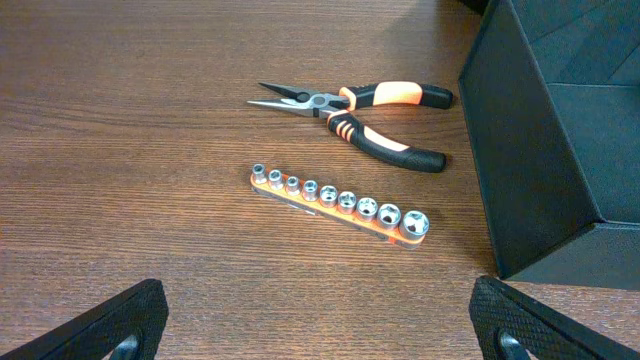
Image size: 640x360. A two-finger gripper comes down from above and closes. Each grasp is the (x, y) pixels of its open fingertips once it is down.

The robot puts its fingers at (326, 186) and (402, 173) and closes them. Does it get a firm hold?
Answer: No

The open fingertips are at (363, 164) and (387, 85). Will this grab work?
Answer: Yes

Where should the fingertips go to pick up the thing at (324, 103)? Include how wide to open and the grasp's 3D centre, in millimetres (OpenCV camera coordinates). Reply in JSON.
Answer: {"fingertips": [[341, 162], [359, 84]], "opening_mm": 86, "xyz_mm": [25, -49, 263]}

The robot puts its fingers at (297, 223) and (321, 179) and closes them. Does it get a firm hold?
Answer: Yes

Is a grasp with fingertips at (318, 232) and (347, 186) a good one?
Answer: Yes

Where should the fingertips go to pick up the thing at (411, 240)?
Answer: [[322, 231], [342, 186]]

